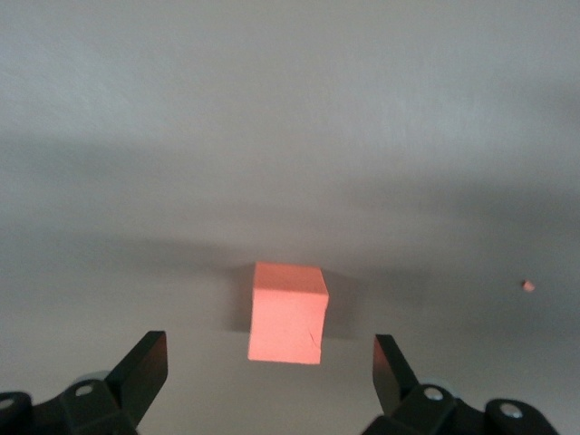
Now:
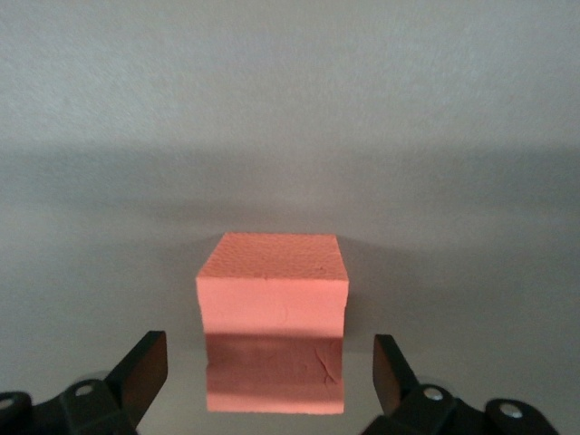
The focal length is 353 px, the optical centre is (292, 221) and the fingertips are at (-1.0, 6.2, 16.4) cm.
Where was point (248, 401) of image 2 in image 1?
[269, 355]
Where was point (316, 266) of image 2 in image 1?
[311, 286]
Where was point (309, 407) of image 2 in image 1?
[302, 359]
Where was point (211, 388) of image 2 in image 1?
[250, 347]
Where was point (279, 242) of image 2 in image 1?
[290, 271]
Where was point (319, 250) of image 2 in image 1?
[312, 277]
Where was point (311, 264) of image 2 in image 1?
[309, 285]
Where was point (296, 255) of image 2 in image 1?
[300, 279]
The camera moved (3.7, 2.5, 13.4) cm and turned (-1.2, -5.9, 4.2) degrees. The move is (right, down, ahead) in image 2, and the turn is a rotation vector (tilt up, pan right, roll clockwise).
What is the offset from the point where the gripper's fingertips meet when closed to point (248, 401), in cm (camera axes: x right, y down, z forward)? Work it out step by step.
Match in image 1: (269, 355)
Lens distortion: small
Without the rotation = (269, 355) rotated by (1.2, 5.9, -4.2) degrees = (315, 347)
Disparity in x = 315 - 248 = 67 px
Pixels from centre = 315 - 292 = 23 px
Depth = (focal length · move right - pixels from centre · move ahead) / disparity = (353 · 3.7 - 23 · 13.4) / 67 = (1306.1 - 308.2) / 67 = 997.9 / 67 = 14.9 cm
Right of the camera = (x - centre x) · depth / focal length = (248 - 292) · 14.9 / 353 = -1.9 cm
Down from the camera = (y - centre y) · depth / focal length = (401 - 221) · 14.9 / 353 = 7.6 cm
From the fingertips = (right, down, depth) - fingertips = (-1.9, 7.6, 14.9) - (-1.0, 6.2, 16.4) = (-0.9, 1.4, -1.5) cm
Between the fingers? maybe
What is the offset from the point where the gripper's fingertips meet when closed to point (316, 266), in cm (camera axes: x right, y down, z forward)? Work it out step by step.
Match in image 1: (311, 286)
Lens distortion: small
Without the rotation = (311, 286) rotated by (1.2, 5.9, -4.2) degrees = (352, 276)
Disparity in x = 352 - 316 = 36 px
Pixels from centre = 352 - 292 = 60 px
Depth = (focal length · move right - pixels from centre · move ahead) / disparity = (353 · 3.7 - 60 · 13.4) / 36 = (1306.1 - 804) / 36 = 502.1 / 36 = 13.9 cm
Right of the camera = (x - centre x) · depth / focal length = (316 - 292) · 13.9 / 353 = 0.9 cm
Down from the camera = (y - centre y) · depth / focal length = (266 - 221) · 13.9 / 353 = 1.8 cm
From the fingertips = (right, down, depth) - fingertips = (0.9, 1.8, 13.9) - (-1.0, 6.2, 16.4) = (1.9, -4.4, -2.5) cm
Between the fingers? no
